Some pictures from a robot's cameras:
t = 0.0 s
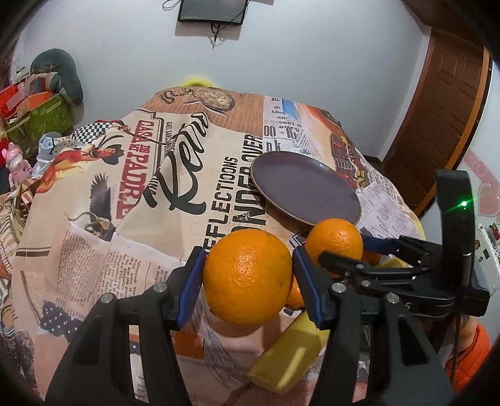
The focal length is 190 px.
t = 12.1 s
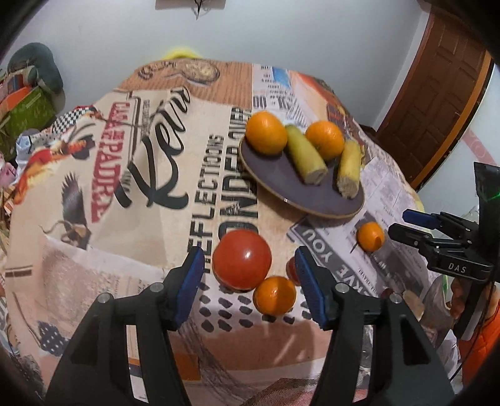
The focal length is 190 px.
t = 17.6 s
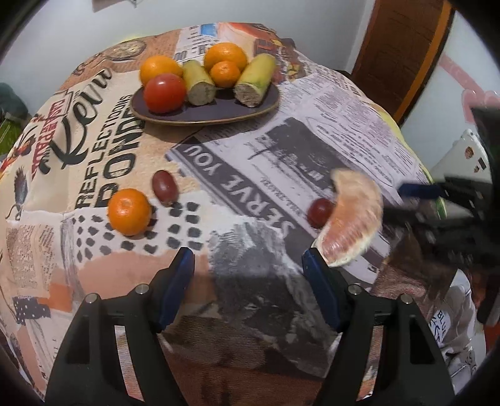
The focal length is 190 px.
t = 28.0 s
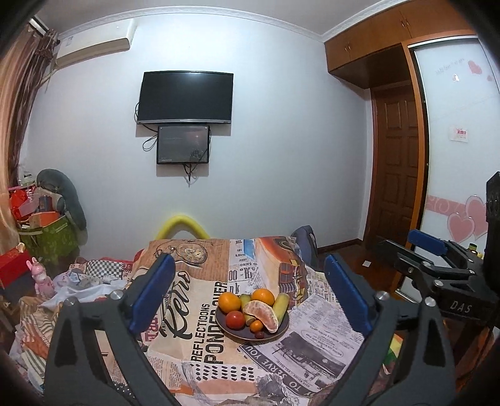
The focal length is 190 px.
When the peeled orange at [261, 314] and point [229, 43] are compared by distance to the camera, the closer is the peeled orange at [261, 314].
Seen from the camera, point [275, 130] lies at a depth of 157.8 cm.
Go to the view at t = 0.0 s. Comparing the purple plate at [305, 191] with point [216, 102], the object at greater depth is point [216, 102].
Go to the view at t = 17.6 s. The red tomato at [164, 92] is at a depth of 16.3 cm.
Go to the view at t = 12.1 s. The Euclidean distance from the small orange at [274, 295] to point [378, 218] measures 21.9 cm.
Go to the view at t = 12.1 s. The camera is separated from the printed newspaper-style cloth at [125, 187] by 16.7 cm.
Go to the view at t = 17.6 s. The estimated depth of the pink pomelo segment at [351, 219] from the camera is 12.4 cm.
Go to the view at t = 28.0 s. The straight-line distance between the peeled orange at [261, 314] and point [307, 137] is 163.8 cm.
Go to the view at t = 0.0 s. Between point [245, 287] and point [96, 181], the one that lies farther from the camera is point [96, 181].
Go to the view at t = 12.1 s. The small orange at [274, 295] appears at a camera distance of 13.5 cm.
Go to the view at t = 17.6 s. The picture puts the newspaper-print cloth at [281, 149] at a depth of 18.1 cm.
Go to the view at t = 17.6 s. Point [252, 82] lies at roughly 18.7 cm from the camera.
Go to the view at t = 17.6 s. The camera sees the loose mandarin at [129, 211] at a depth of 11.0 cm.
